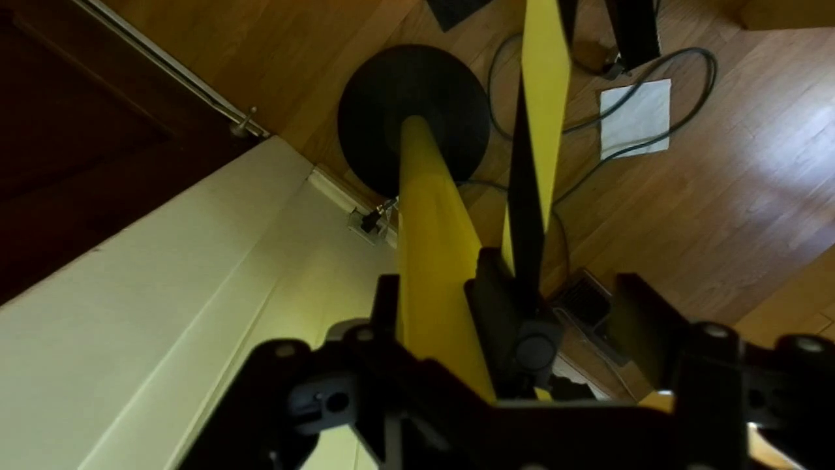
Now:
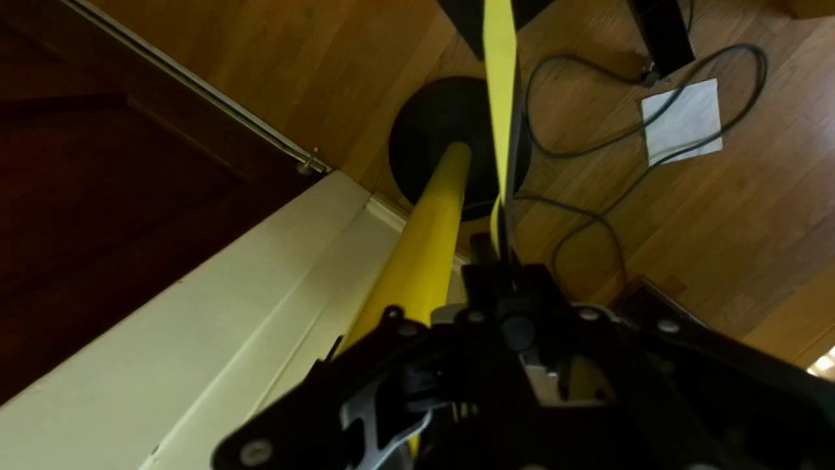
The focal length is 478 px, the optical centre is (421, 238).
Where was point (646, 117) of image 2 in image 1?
[603, 110]
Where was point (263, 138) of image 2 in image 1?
[189, 90]
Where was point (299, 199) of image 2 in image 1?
[236, 163]
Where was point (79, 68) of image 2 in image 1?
out of view
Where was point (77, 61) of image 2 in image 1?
out of view
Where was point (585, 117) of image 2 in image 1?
hidden
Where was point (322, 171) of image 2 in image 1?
[259, 135]
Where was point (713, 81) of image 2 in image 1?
[668, 81]
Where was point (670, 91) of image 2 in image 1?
[629, 86]
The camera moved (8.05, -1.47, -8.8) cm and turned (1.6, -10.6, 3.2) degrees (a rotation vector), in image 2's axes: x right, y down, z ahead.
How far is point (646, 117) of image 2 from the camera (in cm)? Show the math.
In image 1: (603, 110)
Lens distortion: small
Without the rotation = (603, 110) rotated by (-1.6, 10.6, -3.2) degrees = (703, 100)
Disparity in x = 703 - 646 = 57 px
Pixels from centre = 703 - 421 = 282 px
Depth = (focal length · move right - pixels from centre · move ahead) / disparity = (478 · 8.05 - 282 · (-8.8)) / 57 = (3847.9 - (-2481.6)) / 57 = 6329.5 / 57 = 111.0 cm
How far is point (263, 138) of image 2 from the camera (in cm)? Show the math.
In image 1: (189, 90)
Lens distortion: small
Without the rotation = (189, 90) rotated by (-1.6, 10.6, -3.2) degrees = (285, 124)
Disparity in x = 285 - 263 = 22 px
Pixels from centre = 285 - 421 = -136 px
Depth = (focal length · move right - pixels from centre · move ahead) / disparity = (478 · 8.05 - (-136) · (-8.8)) / 22 = (3847.9 - 1196.8) / 22 = 2651.1 / 22 = 120.5 cm
